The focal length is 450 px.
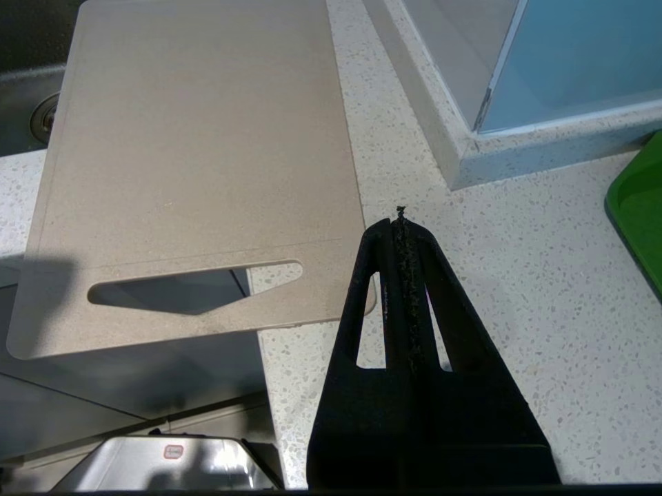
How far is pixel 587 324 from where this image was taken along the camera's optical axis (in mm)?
303

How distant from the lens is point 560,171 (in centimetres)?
36.2

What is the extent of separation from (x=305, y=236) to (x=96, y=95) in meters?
0.24

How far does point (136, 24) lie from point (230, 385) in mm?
687

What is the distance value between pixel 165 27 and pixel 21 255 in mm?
259

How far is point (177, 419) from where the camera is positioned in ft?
3.65

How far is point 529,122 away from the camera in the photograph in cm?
32.6

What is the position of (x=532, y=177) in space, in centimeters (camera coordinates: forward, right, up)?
(36.0, 16.7, 5.8)

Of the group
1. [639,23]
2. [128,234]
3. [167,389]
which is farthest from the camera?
[167,389]

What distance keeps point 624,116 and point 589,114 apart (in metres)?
0.03

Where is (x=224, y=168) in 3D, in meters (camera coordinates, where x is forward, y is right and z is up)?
(0.368, -0.086, 0.064)

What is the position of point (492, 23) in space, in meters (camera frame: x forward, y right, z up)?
(0.260, 0.096, 0.134)

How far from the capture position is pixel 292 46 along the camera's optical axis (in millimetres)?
433

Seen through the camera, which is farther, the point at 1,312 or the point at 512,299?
the point at 1,312

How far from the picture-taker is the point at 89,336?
0.31 meters

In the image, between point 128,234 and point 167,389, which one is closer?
point 128,234

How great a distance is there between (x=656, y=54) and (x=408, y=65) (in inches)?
7.12

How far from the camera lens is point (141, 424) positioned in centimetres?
104.0

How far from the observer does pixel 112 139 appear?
38.6 cm

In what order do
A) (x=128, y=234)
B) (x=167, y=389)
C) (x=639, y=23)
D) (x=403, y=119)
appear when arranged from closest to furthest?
(x=639, y=23)
(x=128, y=234)
(x=403, y=119)
(x=167, y=389)

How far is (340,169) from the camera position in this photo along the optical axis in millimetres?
363

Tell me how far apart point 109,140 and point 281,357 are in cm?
23.9
